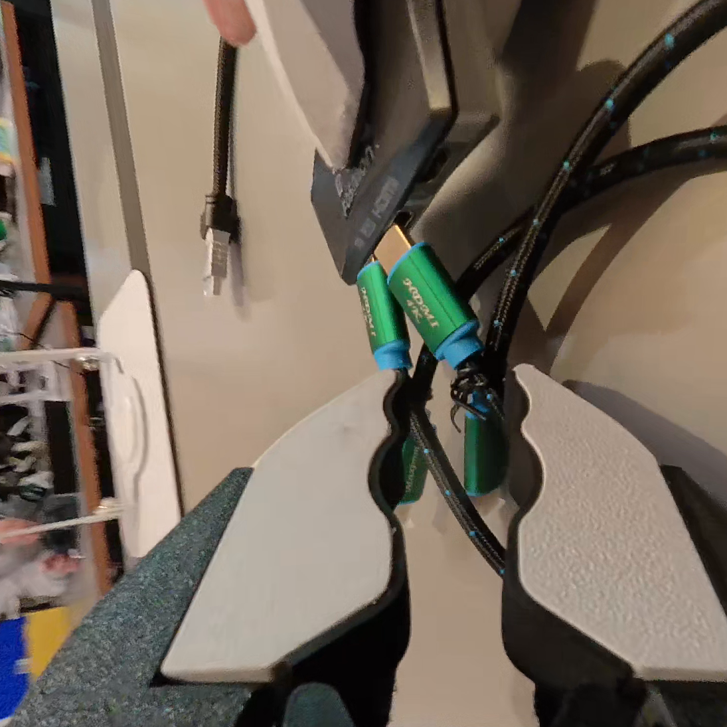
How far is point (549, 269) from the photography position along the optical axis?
0.15m

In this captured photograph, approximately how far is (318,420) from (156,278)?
0.37m

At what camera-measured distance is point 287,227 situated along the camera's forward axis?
0.910ft

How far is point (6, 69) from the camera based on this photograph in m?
1.79

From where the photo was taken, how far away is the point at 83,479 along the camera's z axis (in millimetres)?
1525

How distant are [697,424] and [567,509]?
0.06 metres

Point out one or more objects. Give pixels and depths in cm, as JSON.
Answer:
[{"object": "green plug", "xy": [430, 305], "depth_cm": 14.0}]

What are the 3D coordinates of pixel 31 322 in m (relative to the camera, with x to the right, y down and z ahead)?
(-0.934, -0.103, 1.782)

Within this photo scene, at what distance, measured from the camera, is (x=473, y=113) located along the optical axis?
0.11 m

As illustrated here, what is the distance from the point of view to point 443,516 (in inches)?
7.40

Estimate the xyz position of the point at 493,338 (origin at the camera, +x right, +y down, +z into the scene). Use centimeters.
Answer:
(3.5, -0.6, 13.8)

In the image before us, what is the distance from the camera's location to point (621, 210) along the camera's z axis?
0.13m

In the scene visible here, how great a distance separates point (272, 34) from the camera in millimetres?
126
